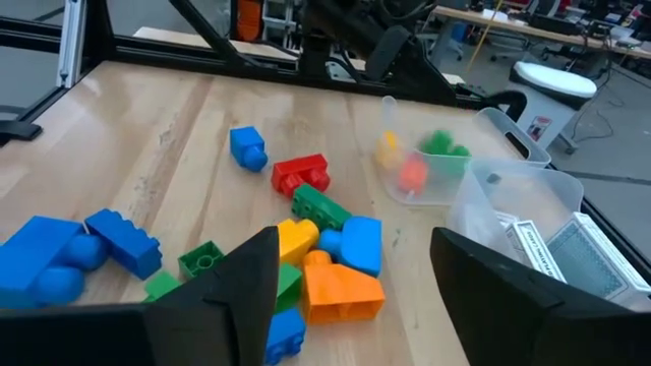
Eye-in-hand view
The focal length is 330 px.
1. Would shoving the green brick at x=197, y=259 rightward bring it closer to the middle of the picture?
yes
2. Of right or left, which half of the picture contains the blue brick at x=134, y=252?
left
